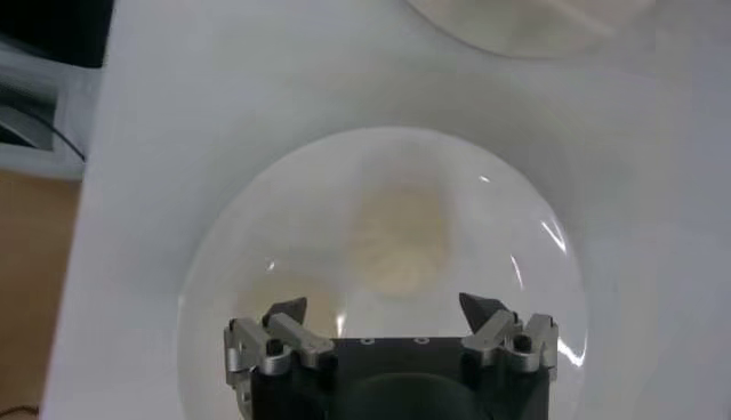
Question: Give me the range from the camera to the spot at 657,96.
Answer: 34 cm

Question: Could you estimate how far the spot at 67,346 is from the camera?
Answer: 25 cm

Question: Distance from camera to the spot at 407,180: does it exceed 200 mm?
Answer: Yes

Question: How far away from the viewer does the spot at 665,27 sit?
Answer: 34 cm

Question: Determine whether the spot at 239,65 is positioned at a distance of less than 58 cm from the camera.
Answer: Yes

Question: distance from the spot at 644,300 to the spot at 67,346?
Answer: 47 cm

